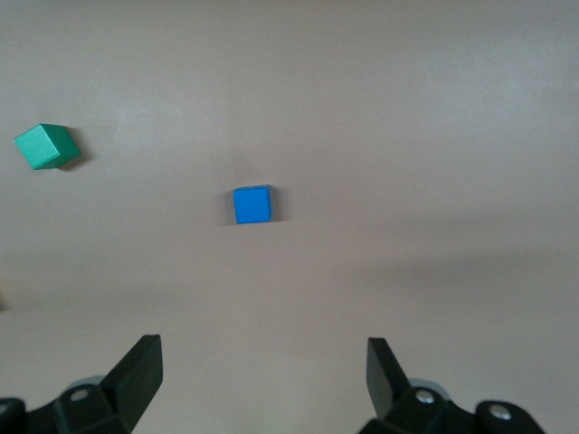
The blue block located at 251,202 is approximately fifty millimetres in width.
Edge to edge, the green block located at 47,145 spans sixty-six millimetres.
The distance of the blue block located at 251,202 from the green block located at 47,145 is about two hundred ninety-five millimetres.
